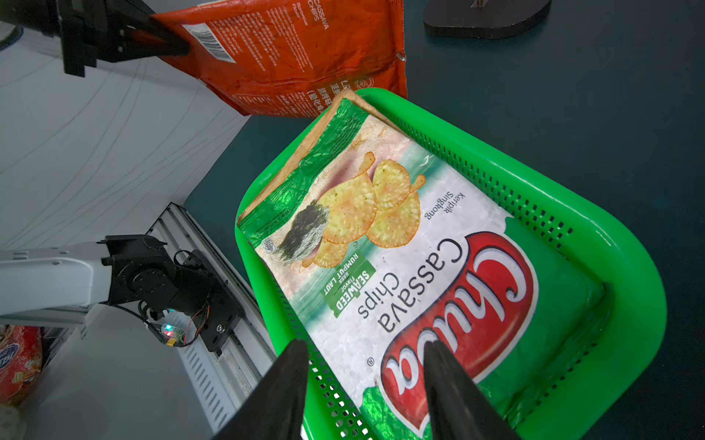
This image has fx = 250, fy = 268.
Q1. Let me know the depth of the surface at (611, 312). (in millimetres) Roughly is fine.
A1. 167 mm

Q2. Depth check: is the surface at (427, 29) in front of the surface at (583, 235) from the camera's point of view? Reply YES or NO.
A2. NO

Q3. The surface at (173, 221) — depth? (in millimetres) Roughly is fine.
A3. 583 mm

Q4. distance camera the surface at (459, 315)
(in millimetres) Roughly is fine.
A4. 181 mm

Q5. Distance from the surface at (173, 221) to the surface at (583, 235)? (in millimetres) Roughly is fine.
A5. 729 mm

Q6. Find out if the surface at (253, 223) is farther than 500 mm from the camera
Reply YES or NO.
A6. NO

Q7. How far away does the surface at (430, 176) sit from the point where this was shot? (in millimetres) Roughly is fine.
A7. 229 mm

